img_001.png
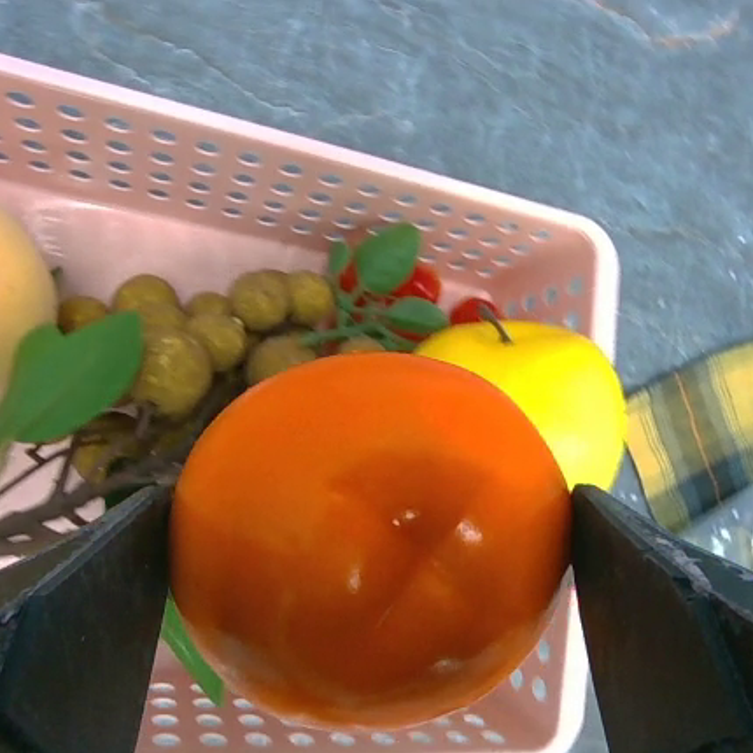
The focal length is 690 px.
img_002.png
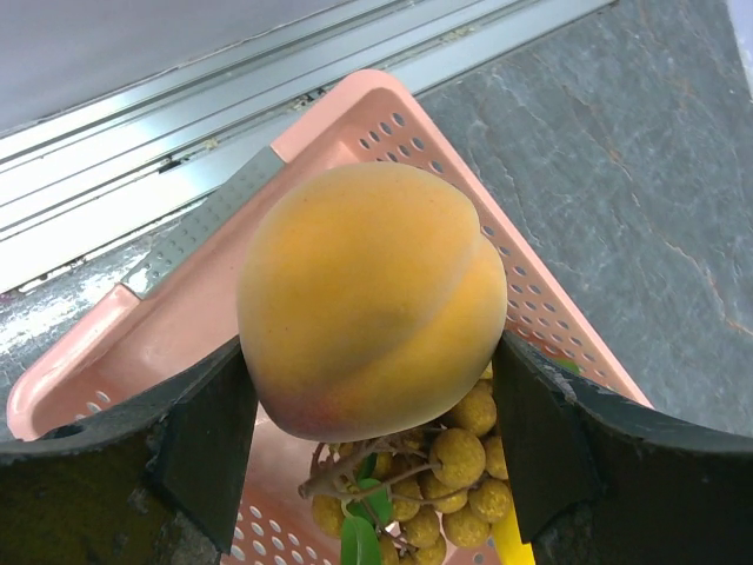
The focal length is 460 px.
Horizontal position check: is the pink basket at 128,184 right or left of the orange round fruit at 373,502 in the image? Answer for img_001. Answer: left
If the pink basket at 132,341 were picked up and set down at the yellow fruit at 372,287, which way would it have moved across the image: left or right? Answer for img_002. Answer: right
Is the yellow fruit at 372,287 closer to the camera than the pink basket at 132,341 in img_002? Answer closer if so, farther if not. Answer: closer
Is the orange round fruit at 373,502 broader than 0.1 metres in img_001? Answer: no
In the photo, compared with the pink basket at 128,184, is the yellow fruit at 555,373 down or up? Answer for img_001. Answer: down
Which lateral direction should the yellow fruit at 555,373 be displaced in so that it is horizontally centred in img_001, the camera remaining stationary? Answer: left
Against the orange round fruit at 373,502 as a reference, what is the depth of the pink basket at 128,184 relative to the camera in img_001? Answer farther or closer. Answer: farther
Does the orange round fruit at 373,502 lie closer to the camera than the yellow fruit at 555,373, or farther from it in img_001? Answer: closer
